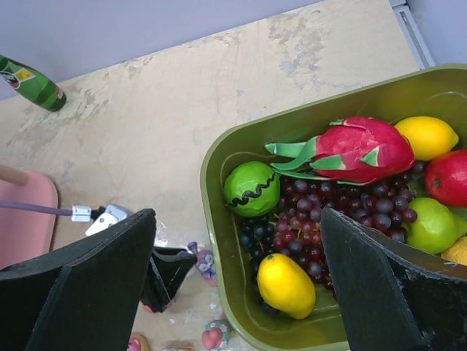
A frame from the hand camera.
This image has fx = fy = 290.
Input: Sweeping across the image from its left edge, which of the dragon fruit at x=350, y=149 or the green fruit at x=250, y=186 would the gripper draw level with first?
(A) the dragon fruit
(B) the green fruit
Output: B
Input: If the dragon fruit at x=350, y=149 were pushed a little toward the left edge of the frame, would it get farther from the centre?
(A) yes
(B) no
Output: B
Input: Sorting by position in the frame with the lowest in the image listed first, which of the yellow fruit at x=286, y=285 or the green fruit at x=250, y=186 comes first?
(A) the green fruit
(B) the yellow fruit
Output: B
